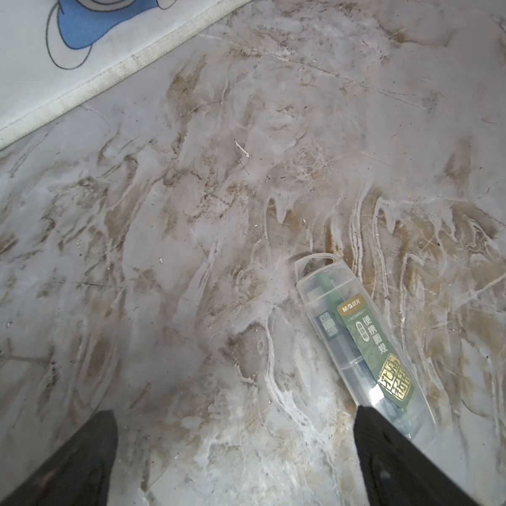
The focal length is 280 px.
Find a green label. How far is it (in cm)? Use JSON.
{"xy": [390, 373], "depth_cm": 18.7}
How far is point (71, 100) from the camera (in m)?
0.224
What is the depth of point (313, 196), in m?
0.235
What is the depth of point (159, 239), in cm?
20.9
